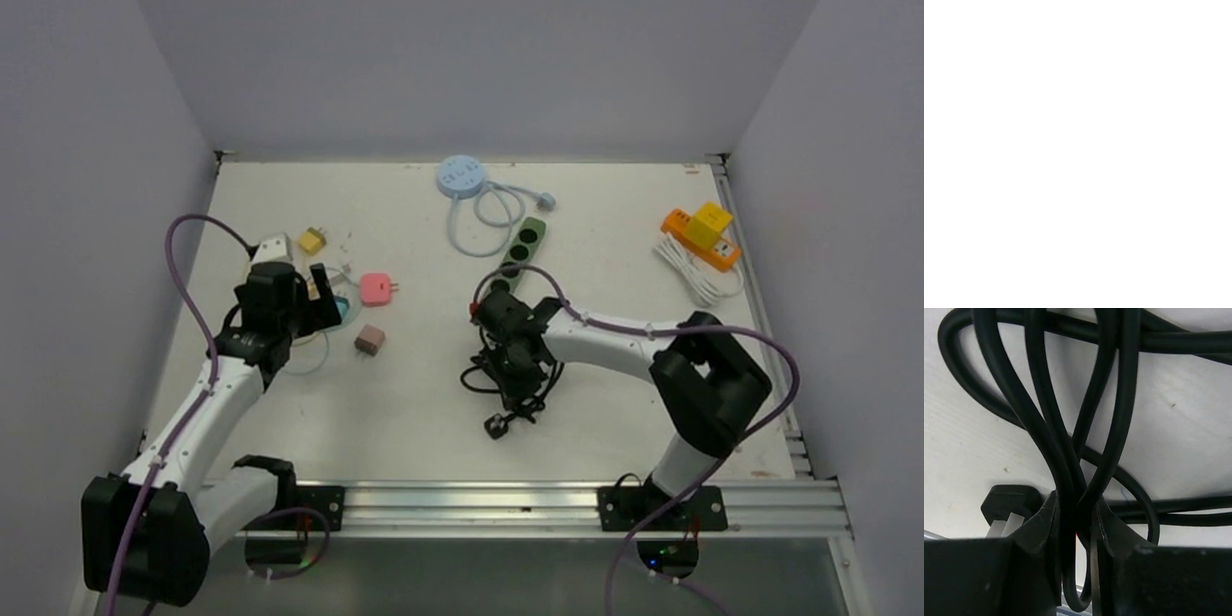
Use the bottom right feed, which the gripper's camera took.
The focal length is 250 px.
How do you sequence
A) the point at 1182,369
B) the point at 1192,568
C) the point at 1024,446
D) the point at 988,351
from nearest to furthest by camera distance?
the point at 1192,568 → the point at 988,351 → the point at 1182,369 → the point at 1024,446

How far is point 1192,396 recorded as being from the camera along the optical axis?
11.0 centimetres

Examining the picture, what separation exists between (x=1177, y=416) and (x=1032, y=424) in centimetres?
6.9

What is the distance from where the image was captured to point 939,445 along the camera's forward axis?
0.489 ft

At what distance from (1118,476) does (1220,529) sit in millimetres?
84

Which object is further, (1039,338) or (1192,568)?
(1039,338)

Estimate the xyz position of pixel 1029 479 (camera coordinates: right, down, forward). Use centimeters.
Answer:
(-3.1, 1.1, 15.8)

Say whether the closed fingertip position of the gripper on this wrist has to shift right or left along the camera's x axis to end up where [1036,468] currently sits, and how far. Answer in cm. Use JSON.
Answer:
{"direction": "left", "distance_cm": 2.4}

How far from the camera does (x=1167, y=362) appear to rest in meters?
0.102

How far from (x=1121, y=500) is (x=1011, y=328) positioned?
4.34 inches

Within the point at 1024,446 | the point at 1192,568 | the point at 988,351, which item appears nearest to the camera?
the point at 1192,568

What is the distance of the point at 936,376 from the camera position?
12.0 cm

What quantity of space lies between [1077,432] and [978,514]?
115 millimetres

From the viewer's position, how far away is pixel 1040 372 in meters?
0.100

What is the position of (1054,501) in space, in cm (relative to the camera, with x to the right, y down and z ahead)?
(-1.1, 1.9, 12.2)

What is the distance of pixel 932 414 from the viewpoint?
13.5cm

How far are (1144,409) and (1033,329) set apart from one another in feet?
0.191

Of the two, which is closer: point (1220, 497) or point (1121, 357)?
point (1121, 357)

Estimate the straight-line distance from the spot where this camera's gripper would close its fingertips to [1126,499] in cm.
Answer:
3.2

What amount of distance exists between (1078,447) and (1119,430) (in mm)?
29

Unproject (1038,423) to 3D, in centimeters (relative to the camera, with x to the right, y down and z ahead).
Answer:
(-1.4, -1.3, 8.8)

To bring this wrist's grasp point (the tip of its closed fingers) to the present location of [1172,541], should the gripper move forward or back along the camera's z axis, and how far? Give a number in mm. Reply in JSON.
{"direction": "forward", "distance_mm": 30}

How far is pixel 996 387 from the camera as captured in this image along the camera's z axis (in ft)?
0.392

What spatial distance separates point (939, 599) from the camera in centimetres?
3.0

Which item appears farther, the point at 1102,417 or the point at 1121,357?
the point at 1102,417

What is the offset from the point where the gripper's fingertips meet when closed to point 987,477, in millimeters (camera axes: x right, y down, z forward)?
(-58, -10, 13)

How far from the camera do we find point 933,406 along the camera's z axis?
0.431 ft
